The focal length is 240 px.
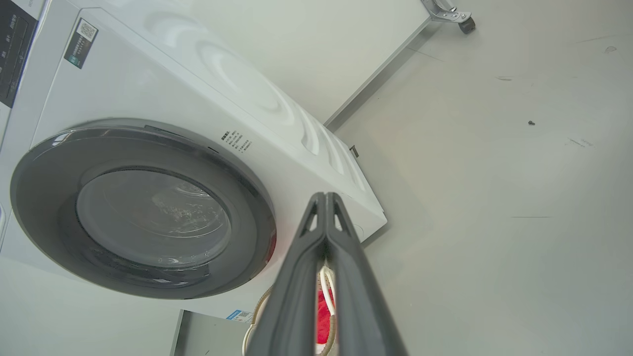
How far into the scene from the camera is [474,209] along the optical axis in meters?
0.486

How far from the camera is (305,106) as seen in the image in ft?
3.383

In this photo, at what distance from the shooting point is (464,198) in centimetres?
51.1

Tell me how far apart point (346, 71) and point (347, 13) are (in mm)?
200

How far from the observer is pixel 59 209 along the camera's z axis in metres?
0.379

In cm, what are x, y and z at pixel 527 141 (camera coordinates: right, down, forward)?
(43.1, -6.8, 47.2)

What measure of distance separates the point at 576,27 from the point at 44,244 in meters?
1.135

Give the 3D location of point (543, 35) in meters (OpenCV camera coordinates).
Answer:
(0.562, -0.342, 0.558)

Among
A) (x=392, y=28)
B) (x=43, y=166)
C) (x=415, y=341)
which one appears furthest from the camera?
(x=392, y=28)

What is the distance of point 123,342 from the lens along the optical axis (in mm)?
914

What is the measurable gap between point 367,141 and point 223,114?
2.016 feet

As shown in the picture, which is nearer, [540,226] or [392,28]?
[540,226]

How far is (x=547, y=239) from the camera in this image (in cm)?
37.4

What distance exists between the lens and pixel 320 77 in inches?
38.19

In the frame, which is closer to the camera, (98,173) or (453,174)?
(98,173)

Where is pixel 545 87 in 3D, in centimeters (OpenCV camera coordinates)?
(49.8, -18.8, 49.6)

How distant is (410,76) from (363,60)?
0.192 m

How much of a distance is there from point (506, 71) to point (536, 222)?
16.10 inches

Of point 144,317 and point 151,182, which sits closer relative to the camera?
point 151,182

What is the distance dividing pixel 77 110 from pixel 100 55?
0.302 feet

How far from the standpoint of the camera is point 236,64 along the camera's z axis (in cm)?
60.5

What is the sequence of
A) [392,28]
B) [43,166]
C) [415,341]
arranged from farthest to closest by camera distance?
[392,28] > [415,341] > [43,166]

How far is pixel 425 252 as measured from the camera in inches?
20.31
